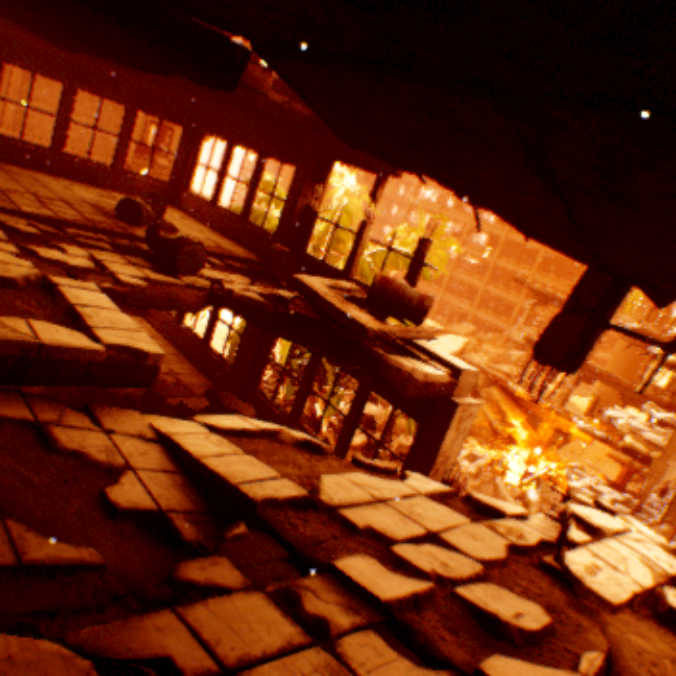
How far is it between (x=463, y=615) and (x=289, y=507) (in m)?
1.54

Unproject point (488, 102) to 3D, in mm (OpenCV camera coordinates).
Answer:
(863, -1353, 3585)

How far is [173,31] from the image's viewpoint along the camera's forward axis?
461 centimetres

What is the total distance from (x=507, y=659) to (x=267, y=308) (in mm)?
6562

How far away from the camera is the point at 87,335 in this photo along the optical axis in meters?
5.63

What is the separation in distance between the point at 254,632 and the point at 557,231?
12.0 feet

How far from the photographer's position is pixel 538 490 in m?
28.5

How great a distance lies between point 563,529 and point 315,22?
4584mm

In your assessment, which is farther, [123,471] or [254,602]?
[123,471]

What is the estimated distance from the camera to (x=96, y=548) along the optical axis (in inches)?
143

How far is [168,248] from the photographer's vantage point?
9076 mm

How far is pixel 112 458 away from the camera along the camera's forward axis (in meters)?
4.69

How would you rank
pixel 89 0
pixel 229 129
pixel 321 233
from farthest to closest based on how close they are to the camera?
pixel 321 233
pixel 229 129
pixel 89 0

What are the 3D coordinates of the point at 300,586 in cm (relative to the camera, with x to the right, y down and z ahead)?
(-23, 147, 360)

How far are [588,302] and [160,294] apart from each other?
17.7 ft

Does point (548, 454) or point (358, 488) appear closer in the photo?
point (358, 488)

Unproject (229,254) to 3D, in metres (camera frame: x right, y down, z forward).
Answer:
(-2.08, -1.59, 11.71)

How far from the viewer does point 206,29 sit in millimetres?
4886

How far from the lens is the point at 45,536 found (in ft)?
11.2

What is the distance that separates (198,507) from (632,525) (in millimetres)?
5063

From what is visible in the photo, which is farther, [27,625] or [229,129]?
[229,129]

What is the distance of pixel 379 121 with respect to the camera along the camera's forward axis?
4.88 metres

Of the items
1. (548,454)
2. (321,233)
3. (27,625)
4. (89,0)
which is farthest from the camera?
(548,454)
